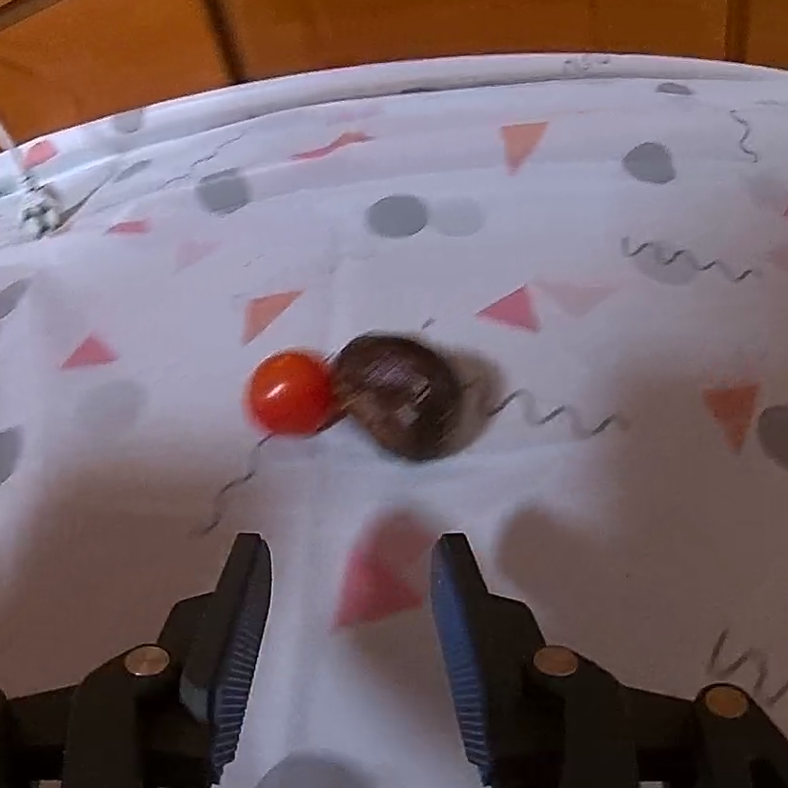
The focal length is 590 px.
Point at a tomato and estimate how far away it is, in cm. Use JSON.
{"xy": [291, 393], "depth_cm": 18.7}
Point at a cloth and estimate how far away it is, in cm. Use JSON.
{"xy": [649, 491], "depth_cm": 16.0}
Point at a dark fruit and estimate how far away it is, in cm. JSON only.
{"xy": [394, 410], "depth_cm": 16.6}
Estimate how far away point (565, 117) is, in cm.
26.5
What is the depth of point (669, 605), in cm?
13.6
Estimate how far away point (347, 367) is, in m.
0.178
